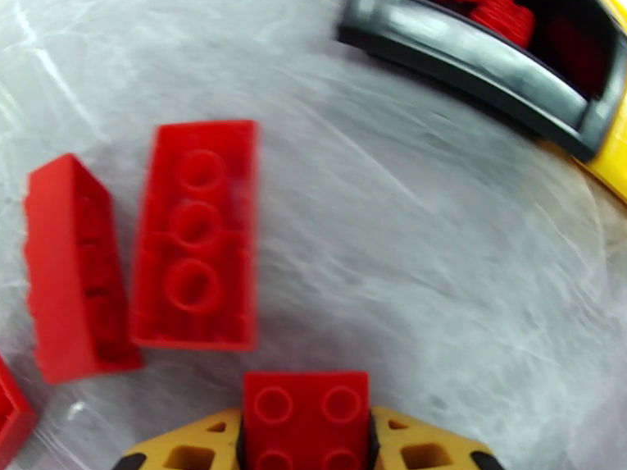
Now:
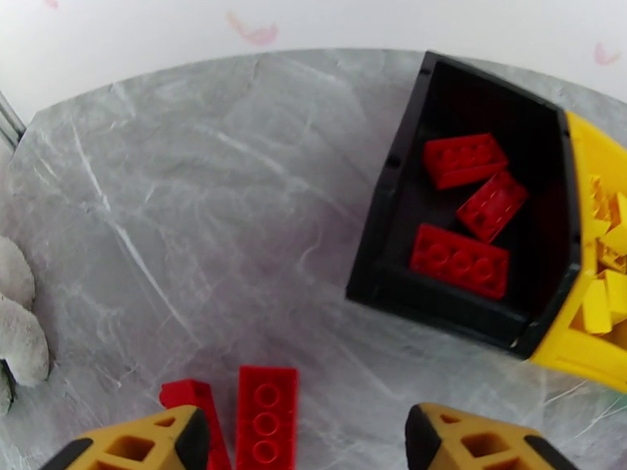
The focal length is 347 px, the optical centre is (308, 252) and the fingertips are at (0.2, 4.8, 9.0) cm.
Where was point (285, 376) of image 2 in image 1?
[233, 135]
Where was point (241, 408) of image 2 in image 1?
[150, 197]
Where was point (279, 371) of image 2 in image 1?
[223, 126]
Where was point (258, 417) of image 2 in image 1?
[182, 214]
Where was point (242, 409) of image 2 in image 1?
[151, 200]
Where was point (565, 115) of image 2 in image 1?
out of view
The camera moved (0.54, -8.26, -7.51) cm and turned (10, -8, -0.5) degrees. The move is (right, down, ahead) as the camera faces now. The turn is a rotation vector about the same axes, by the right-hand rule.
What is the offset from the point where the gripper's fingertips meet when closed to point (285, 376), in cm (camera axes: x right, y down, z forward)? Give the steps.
Match in image 1: (233, 135)
Lens distortion: small
Without the rotation = (233, 135) rotated by (-10, 8, 0.5) degrees = (285, 201)
Shift in y = 201 - 376 = -175 px
Pixels from centre = 201 - 252 = -51 px
Depth = (focal length * move down - pixels from centre * move ahead) / shift = (347 * (-8.26) - (-51) * (-7.51)) / (-175) = (-2866.22 - 383.01) / (-175) = -3249.23 / (-175) = 18.6 cm
Right of the camera ~ -1.3 cm
Down from the camera ~ 7.0 cm
From the fingertips = (right, down, depth) - fingertips = (-1.3, 7.0, 18.6) - (0.2, 4.8, 9.0) = (-1.5, 2.2, 9.6) cm
If I closed now, would that point be between the fingertips? no
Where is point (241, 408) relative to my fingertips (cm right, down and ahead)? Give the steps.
Match in image 1: (150, 197)
Lens distortion: too large to triangulate
Depth by eye ~ 16.6 cm
Right of the camera ~ -3.5 cm
Down from the camera ~ 8.2 cm
From the fingertips = (right, down, depth) - fingertips = (-3.5, 8.2, 16.6) - (0.2, 4.8, 9.0) = (-3.7, 3.4, 7.6) cm
If I closed now, would that point be between the fingertips? no
